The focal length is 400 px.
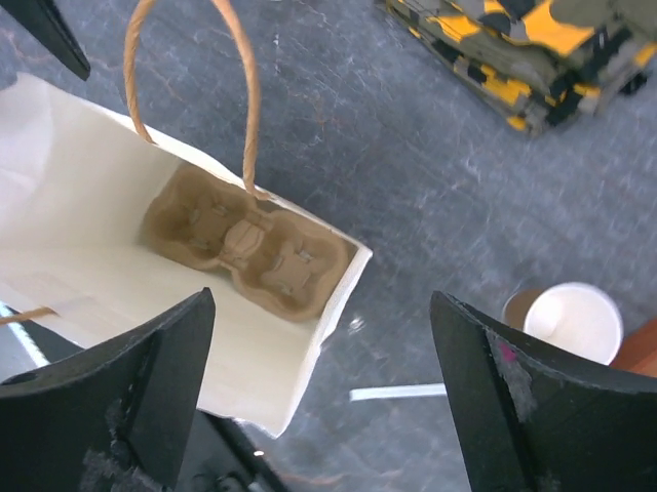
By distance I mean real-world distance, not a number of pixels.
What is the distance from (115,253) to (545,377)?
14.26 inches

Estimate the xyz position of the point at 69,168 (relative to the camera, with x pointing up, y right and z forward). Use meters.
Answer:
(0.054, -0.177, 0.273)

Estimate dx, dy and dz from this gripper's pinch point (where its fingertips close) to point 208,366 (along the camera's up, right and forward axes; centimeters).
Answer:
(-5.4, -7.2, 10.3)

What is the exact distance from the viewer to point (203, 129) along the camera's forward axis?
481 mm

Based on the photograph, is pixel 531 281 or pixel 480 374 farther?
pixel 531 281

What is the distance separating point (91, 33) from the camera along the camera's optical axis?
489mm

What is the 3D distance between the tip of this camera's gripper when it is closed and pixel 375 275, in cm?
32.6

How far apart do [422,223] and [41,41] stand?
37.7 cm

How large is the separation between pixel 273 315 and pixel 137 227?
16.3 cm

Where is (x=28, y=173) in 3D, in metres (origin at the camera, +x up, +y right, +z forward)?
(0.046, -0.185, 0.246)

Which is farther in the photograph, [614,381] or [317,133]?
[317,133]

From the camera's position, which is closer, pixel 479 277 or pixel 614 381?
pixel 614 381

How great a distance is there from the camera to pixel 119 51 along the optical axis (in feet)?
1.598

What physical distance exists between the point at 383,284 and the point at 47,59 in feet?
1.624

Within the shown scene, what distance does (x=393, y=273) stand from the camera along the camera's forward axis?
46.9cm

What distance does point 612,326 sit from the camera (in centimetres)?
36.7

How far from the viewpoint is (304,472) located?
18.50 inches

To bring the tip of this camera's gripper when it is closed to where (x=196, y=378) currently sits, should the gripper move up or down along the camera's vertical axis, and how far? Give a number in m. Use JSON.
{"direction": "down", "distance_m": 0.022}

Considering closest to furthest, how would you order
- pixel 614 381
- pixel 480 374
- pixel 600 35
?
pixel 614 381
pixel 480 374
pixel 600 35

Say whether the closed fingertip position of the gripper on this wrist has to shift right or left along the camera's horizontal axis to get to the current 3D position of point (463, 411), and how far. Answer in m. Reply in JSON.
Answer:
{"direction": "right", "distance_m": 0.042}

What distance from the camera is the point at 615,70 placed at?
41.1cm

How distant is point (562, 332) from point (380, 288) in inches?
7.39

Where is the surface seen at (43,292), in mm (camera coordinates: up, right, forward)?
(-28, -173, 243)

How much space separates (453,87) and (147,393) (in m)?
0.475

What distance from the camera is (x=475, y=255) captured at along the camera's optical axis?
0.465 meters

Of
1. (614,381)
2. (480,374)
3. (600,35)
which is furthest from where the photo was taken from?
(600,35)

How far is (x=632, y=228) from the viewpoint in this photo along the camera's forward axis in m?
0.458
